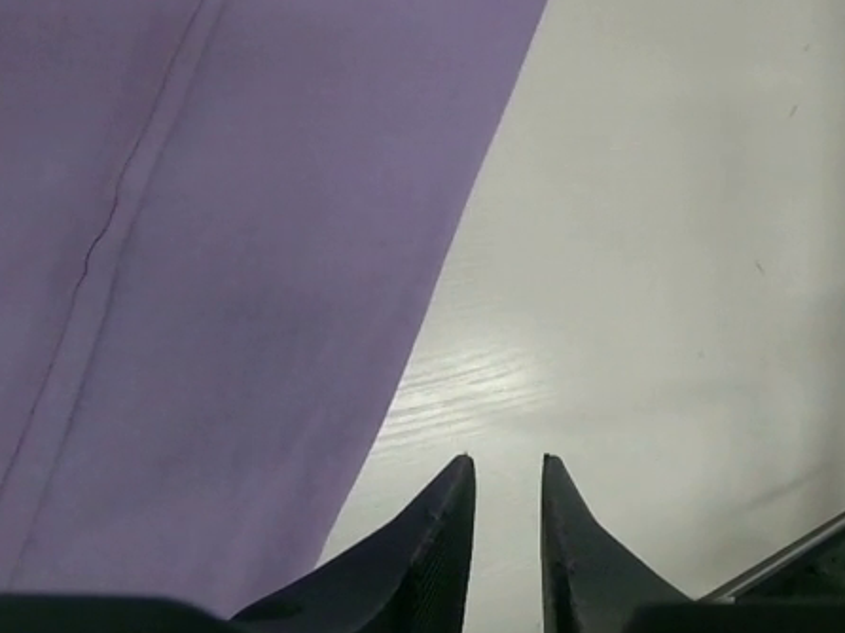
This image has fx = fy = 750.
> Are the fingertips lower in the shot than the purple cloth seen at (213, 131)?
Yes
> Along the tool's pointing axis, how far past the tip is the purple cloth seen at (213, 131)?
0.136 metres
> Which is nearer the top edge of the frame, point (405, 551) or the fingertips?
The fingertips
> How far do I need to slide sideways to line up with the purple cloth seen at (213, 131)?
Left 0.101 metres
